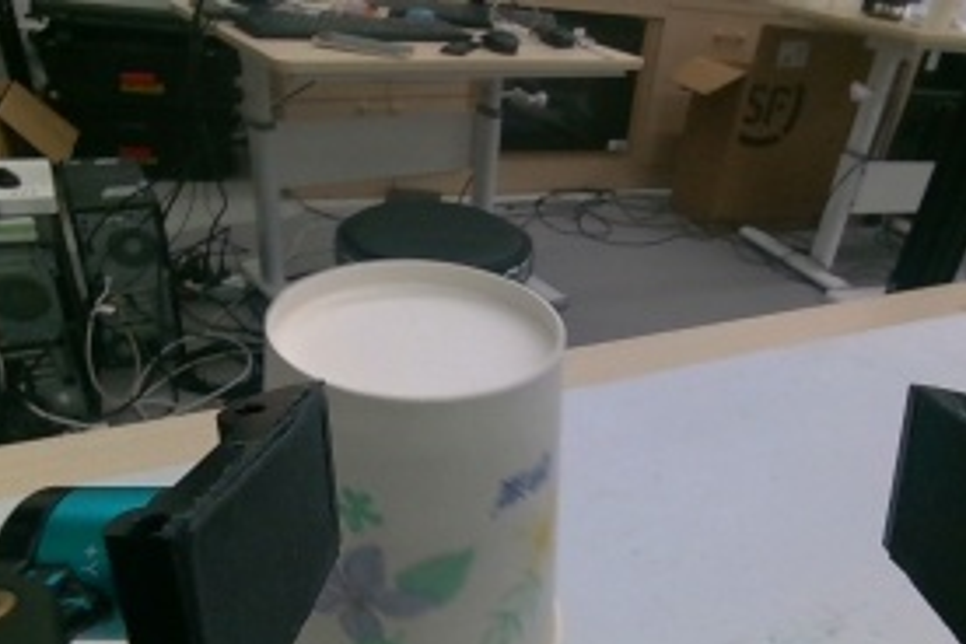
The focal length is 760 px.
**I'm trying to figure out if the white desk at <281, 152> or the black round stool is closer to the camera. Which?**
black round stool

